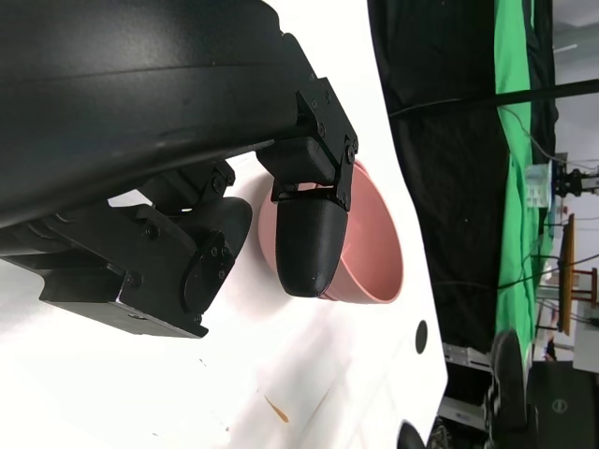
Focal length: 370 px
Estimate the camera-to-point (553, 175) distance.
Point (553, 175) sits 1.186m from the camera.
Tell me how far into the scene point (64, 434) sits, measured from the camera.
Point (64, 434) has a depth from the camera of 0.206m.
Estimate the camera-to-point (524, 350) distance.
The camera is separated from point (524, 350) by 1.078m.
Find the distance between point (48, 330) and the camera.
The range from the camera to point (48, 330) is 0.199m.
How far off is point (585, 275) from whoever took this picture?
Point (585, 275) lies at roughly 1.158m from the camera.
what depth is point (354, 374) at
Looking through the camera, point (354, 374) is about 0.468m away.
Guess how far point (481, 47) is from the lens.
The camera sees point (481, 47) at a depth of 0.764m.
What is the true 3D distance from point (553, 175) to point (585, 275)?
The vector from point (553, 175) to point (585, 275) has a length of 0.331m.
